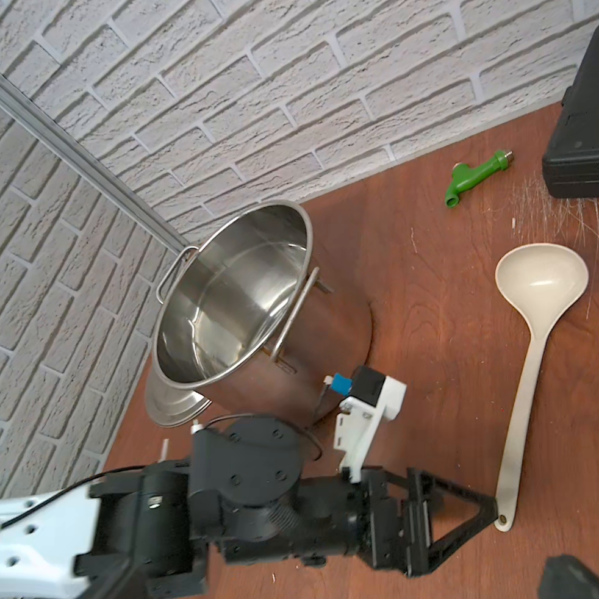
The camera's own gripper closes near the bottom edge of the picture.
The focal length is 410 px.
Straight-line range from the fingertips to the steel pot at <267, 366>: 36 cm.
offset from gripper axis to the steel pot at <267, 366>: Left: 9 cm / down: 13 cm.
